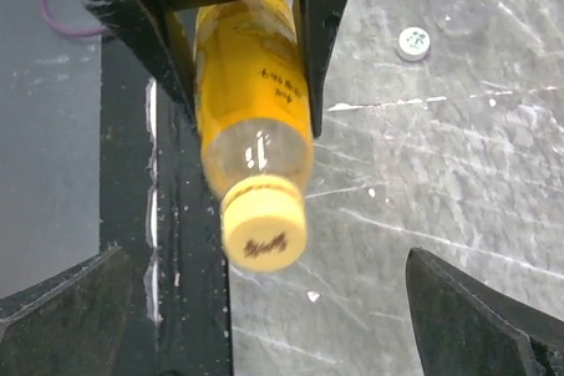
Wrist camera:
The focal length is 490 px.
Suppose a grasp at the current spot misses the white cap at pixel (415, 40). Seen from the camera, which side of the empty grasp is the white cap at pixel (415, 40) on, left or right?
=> Right.
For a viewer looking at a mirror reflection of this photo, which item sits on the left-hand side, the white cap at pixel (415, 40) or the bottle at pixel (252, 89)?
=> The white cap.
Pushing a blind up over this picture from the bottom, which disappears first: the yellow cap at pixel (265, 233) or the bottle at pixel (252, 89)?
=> The yellow cap.
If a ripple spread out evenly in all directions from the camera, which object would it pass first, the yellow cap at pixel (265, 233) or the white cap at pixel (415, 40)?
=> The yellow cap.
